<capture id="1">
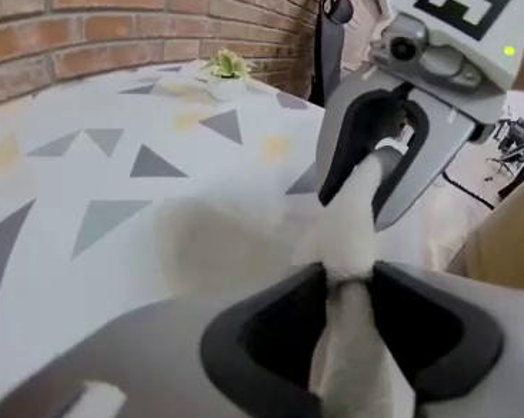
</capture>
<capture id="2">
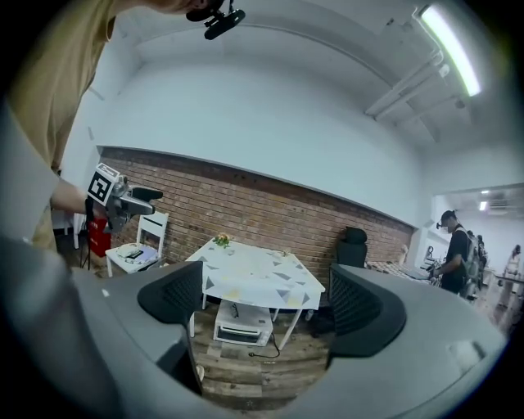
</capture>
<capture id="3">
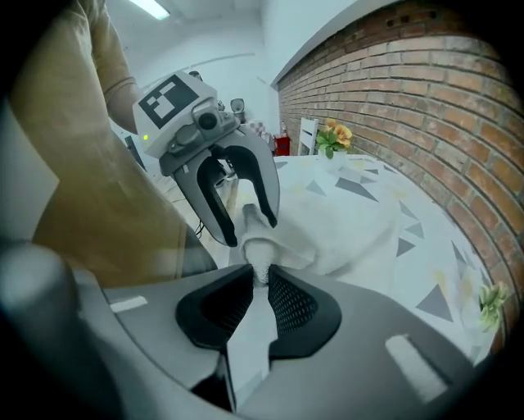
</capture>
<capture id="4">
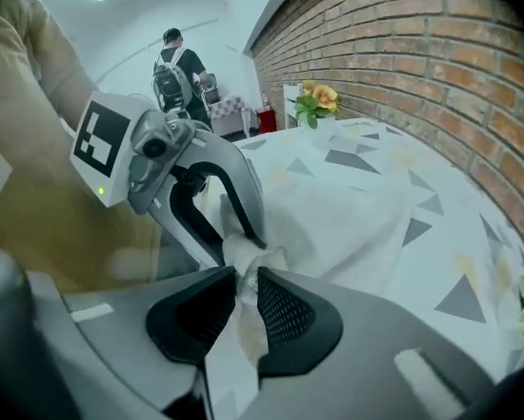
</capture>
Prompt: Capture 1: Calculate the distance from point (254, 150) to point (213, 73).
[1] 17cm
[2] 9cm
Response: [1]

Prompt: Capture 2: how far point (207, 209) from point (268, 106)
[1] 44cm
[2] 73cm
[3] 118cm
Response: [3]

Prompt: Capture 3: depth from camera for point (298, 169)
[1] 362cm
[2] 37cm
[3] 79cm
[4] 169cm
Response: [2]

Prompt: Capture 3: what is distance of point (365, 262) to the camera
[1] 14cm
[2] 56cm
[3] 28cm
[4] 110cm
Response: [1]

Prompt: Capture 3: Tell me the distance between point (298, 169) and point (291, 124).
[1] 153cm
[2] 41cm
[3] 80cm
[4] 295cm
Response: [1]

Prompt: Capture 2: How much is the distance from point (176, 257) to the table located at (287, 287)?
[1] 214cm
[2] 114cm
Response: [2]

